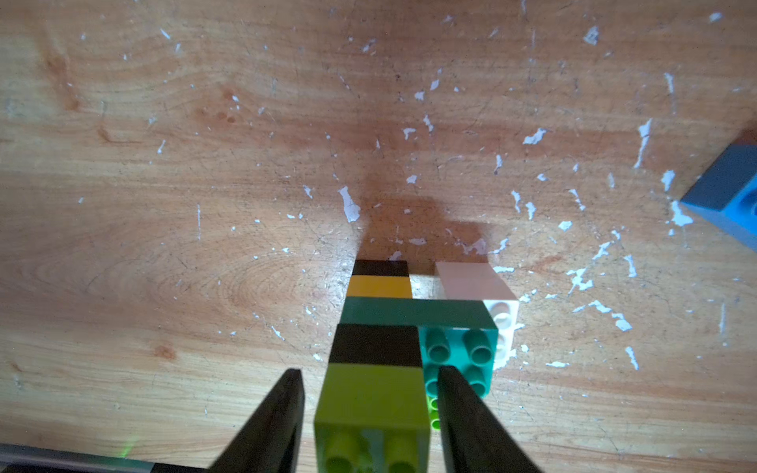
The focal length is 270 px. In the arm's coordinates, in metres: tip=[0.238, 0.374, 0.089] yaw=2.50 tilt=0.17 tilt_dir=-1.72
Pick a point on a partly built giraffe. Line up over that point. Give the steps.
Partly built giraffe: at (377, 348)
Where the gripper would land: (371, 381)
Gap right in the image: about 0.002 m
Gap up in the image: about 0.011 m
Image right, in the arm's axes = (cos(yaw), sin(yaw)) = (cos(2.50), sin(2.50)) = (-0.801, 0.598)
Image up, in the arm's axes = (-sin(yaw), cos(yaw)) = (-0.598, -0.801)
Move = gap right * image right + gap up * image up = 0.002 * (-0.801, 0.598) + 0.011 * (-0.598, -0.801) = (-0.008, -0.008) m
New position = tip + move = (0.238, 0.374) + (-0.008, -0.008) = (0.230, 0.366) m
Distance to move = sqrt((-0.008)^2 + (-0.008)^2) = 0.011 m
Already lined up (within 0.02 m)? 0.011 < 0.02, so yes
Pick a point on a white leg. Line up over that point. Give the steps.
White leg: at (475, 282)
Where the gripper would land: (371, 381)
Gap right in the image: about 0.050 m
Gap up in the image: about 0.011 m
Image right, in the arm's axes = (cos(yaw), sin(yaw)) = (cos(2.50), sin(2.50)) = (-0.801, 0.598)
Image up, in the arm's axes = (-sin(yaw), cos(yaw)) = (-0.598, -0.801)
Move = gap right * image right + gap up * image up = 0.050 * (-0.801, 0.598) + 0.011 * (-0.598, -0.801) = (-0.047, 0.021) m
New position = tip + move = (0.238, 0.374) + (-0.047, 0.021) = (0.191, 0.395) m
Distance to move = sqrt((-0.047)^2 + 0.021^2) = 0.051 m
Already lined up (within 0.02 m)? 0.051 >= 0.02, so no
